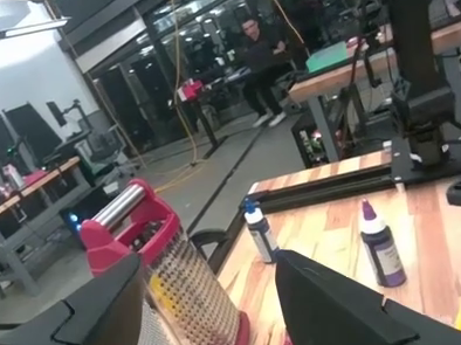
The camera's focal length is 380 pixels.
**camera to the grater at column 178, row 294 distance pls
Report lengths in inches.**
16.8

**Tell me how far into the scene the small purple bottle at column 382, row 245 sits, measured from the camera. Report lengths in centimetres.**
46.1

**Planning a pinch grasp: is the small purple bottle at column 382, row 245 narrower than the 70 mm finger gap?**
yep

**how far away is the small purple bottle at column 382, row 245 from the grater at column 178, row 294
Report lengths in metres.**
0.256

